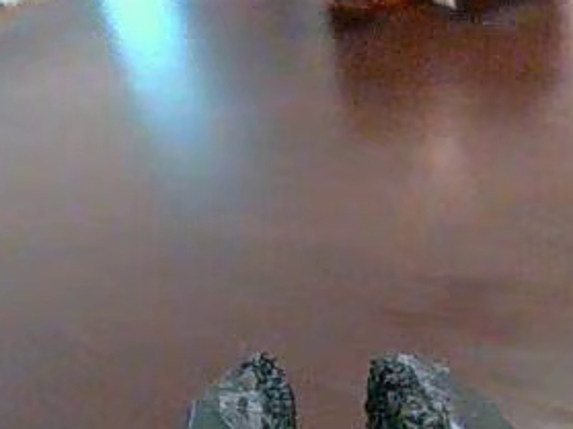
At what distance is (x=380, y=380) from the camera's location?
0.099 m

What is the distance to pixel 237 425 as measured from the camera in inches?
3.38

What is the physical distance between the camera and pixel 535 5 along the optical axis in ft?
1.181

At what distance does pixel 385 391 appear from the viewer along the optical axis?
0.097 meters
